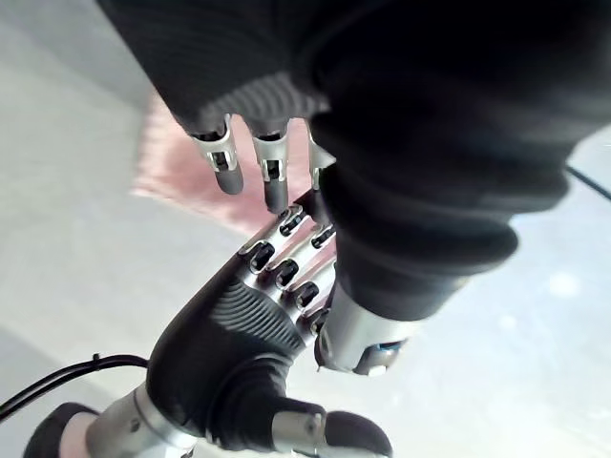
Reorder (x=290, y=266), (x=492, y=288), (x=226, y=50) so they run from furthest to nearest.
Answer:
(x=492, y=288), (x=290, y=266), (x=226, y=50)

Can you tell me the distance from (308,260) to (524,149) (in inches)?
4.75

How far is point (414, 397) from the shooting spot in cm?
48.4

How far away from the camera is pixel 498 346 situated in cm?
40.9

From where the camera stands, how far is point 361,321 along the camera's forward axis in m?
0.095

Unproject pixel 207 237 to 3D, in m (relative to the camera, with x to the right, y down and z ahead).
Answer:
(-0.175, -0.001, 0.469)

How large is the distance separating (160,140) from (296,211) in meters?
0.342

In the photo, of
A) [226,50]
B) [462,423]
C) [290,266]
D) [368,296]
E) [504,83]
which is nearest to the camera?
[504,83]

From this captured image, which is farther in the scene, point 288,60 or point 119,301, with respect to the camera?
point 119,301

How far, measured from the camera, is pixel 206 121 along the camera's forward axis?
92mm

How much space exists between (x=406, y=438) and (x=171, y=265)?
20.70 inches

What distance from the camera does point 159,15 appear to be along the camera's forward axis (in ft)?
0.199

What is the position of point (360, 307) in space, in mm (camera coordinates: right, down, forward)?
(14, 22, 89)

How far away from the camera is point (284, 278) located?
0.157 metres

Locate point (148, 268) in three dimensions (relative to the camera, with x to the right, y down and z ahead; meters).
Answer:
(-0.297, 0.056, 0.514)

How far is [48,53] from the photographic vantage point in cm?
40.8

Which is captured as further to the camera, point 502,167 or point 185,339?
point 185,339

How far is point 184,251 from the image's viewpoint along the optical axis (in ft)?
1.602

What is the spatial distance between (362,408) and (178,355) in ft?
1.550

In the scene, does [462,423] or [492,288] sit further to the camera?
[462,423]

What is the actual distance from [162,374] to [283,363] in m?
0.066

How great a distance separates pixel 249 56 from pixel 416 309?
0.254 feet

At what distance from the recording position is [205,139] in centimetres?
14.8
